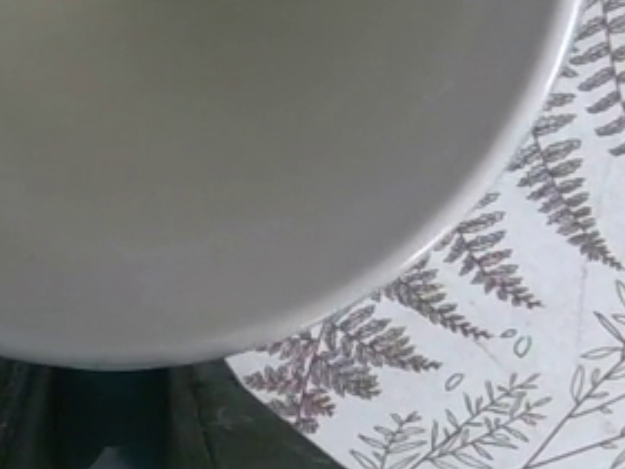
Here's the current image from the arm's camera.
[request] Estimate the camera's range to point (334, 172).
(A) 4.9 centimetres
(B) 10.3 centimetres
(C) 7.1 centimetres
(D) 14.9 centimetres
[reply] B
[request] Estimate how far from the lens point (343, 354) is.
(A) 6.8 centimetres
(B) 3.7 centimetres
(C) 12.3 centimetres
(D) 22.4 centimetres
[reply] D
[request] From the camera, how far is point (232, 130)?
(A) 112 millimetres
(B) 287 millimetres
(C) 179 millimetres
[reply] A
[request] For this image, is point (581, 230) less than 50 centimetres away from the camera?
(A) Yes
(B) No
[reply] A
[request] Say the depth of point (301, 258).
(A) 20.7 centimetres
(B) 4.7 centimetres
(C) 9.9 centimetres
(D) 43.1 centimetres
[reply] C
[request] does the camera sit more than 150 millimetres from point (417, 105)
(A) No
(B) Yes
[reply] A
